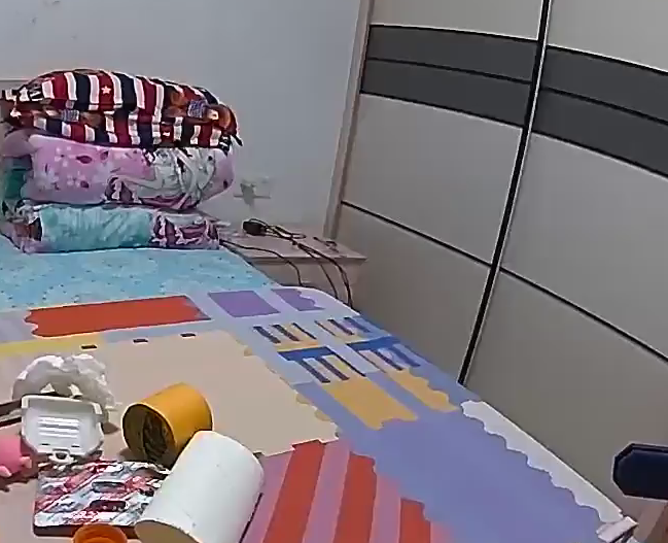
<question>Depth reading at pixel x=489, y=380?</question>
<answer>2.15m</answer>
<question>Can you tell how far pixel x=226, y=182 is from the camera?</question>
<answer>1.91m</answer>
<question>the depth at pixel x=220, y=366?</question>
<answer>0.55m</answer>
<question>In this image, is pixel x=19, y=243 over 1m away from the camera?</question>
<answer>yep</answer>
